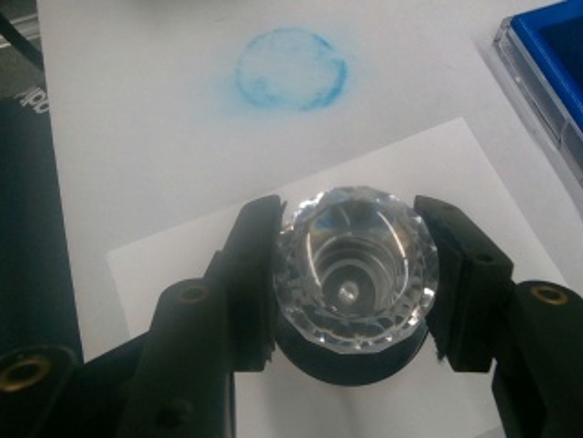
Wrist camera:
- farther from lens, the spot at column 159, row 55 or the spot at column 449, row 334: the spot at column 159, row 55
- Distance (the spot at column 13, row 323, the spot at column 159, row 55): 138mm
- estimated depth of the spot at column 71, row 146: 171mm
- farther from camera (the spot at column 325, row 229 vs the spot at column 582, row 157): the spot at column 582, row 157
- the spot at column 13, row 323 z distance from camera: 185mm
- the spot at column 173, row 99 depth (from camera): 175mm
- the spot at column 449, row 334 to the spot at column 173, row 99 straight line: 147mm
